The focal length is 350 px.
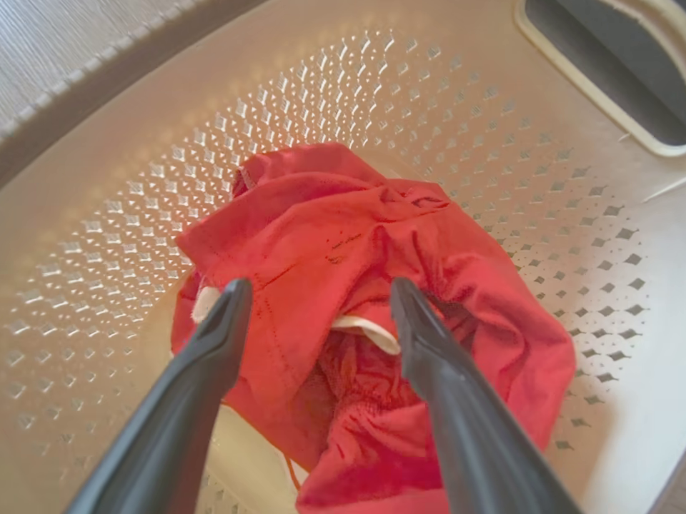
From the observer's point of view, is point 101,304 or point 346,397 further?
point 101,304

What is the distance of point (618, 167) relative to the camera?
0.498ft

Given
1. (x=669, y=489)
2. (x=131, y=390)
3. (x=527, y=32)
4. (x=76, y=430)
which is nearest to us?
(x=669, y=489)

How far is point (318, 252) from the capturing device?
149 millimetres

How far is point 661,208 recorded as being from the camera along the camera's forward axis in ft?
0.480

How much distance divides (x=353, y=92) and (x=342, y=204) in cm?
7.3

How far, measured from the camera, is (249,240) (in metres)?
0.168

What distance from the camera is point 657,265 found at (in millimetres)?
155

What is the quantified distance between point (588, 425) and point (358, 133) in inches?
7.46

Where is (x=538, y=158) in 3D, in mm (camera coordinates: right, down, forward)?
(99, -50, 178)

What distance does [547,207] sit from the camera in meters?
0.191

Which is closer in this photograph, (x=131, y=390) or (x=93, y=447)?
(x=93, y=447)

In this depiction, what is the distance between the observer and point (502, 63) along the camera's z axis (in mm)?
158

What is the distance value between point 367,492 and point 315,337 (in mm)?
59

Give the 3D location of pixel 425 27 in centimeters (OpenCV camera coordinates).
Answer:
(3.8, -10.8, 16.0)

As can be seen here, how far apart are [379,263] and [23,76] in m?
0.341

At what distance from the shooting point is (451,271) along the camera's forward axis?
14.6 cm

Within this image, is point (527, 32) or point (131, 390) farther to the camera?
point (131, 390)

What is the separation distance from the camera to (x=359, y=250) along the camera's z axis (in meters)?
0.144

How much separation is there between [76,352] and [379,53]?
0.701ft

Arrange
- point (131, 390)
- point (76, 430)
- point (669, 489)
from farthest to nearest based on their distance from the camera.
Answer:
point (131, 390)
point (76, 430)
point (669, 489)

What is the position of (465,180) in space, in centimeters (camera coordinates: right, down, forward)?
(7.6, -4.8, 21.9)

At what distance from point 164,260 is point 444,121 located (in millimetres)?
177
